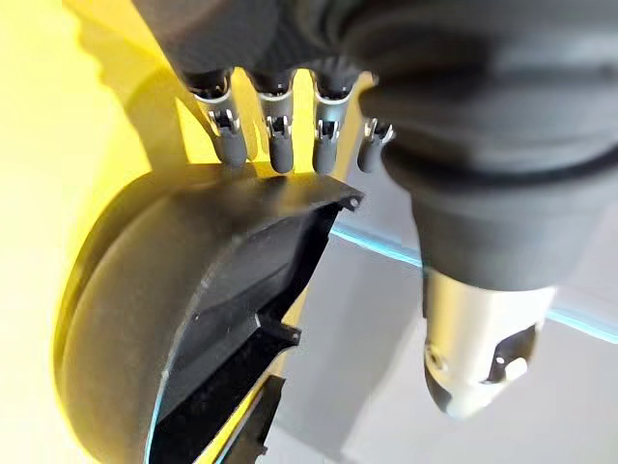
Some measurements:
**Distance, the point at (146, 268) to the point at (452, 67) in cm? Leave out the unit.**
11

**Where along the depth axis is the point at (158, 373), counting from the camera in cm? Leave out the unit.**
10

**Report the point-to-point distance between the point at (180, 225) and the point at (344, 317). In cm, please. Leave out the unit.**
73

**Guess how far the point at (313, 48) is from the lens. In cm, please. Leave out the unit.**
7

**Seen from the camera, which is farther off, the point at (180, 225) or the point at (452, 67)?**
point at (180, 225)

**Give me the depth of the point at (172, 49). In cm, please. Leave out the unit.**
8

**please estimate depth for the point at (146, 268)
In cm, please. Leave out the unit.**
10

